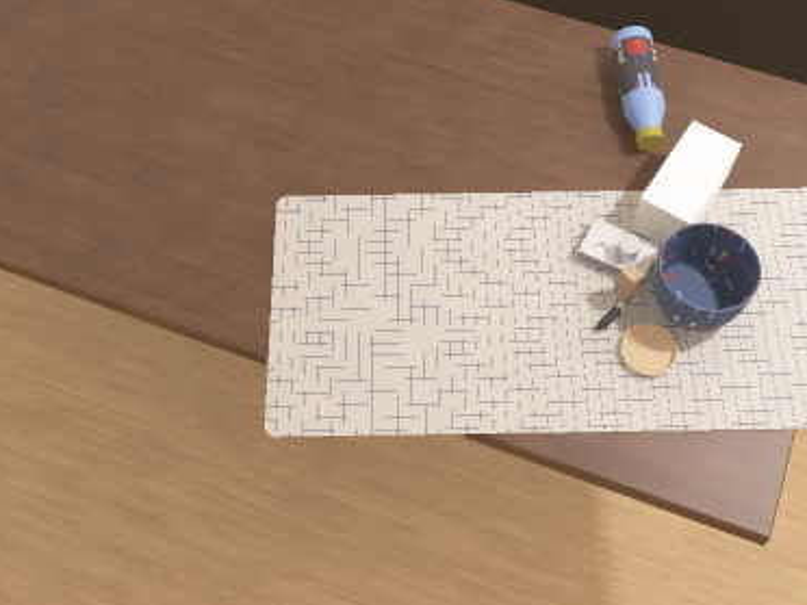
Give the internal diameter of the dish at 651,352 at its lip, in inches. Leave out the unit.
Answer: 2.2
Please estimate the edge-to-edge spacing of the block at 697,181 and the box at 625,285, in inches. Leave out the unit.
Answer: 2.6
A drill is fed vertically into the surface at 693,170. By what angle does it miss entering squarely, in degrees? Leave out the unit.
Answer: 0
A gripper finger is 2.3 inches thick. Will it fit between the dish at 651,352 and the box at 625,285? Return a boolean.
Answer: false
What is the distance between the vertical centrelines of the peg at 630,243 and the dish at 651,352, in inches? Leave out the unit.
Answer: 4.4
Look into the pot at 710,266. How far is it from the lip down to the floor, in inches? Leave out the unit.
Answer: 2.5
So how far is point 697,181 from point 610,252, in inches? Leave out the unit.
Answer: 4.7
